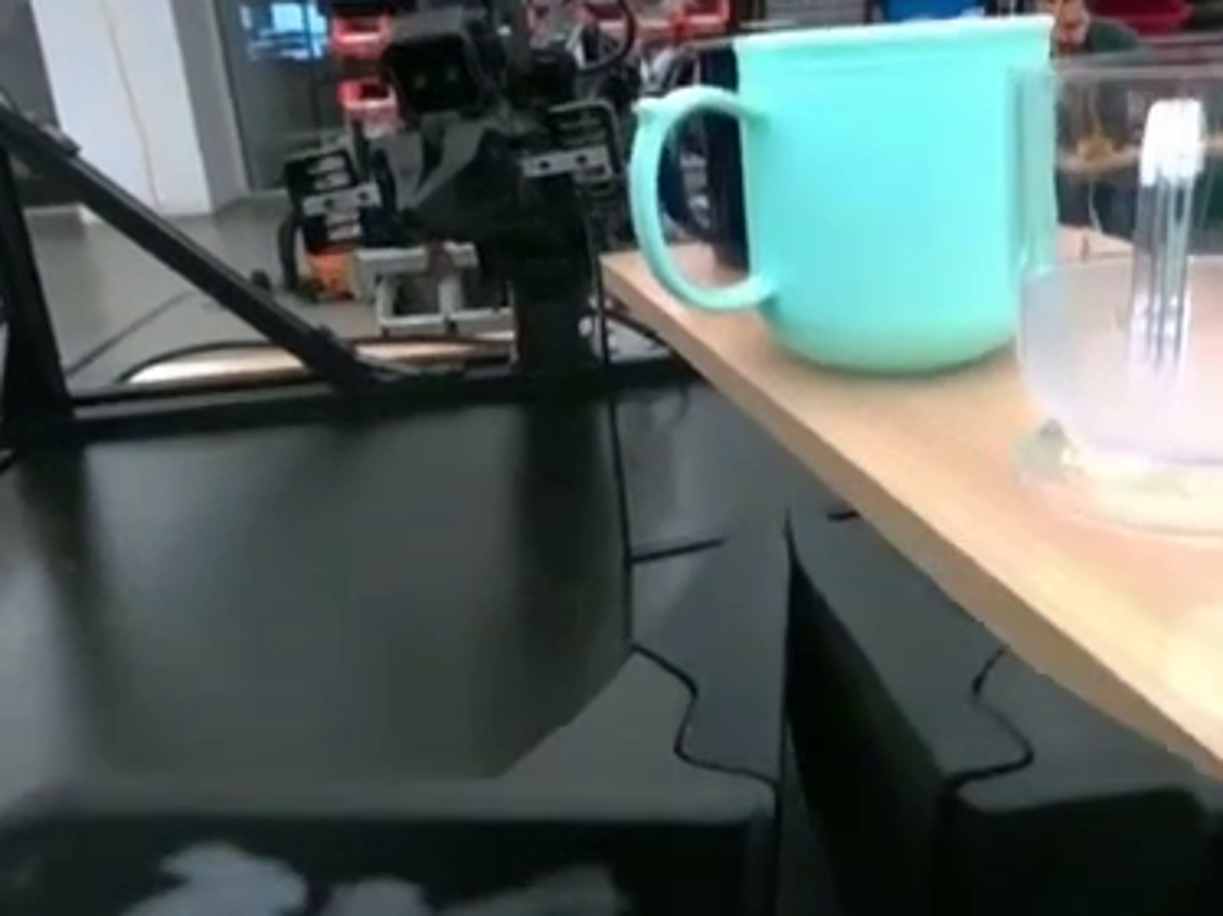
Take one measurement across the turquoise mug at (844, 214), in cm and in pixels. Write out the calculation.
True size ≈ 8.6 cm
Opposite edges: (834, 31), (853, 367)
Size in the image = √((853 − 834)² + (367 − 31)²) = 337 px
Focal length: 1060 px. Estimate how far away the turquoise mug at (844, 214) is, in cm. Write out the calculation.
Distance from the camera = focal length × true size / size in the image = 1060 × 8.6 / 337 = 27.1 cm
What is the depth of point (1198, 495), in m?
0.192
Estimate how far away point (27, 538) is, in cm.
59.4
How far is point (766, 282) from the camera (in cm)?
29.2
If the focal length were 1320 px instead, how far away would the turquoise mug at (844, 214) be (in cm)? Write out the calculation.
Distance from the camera = focal length × true size / size in the image = 1320 × 8.6 / 337 = 33.7 cm
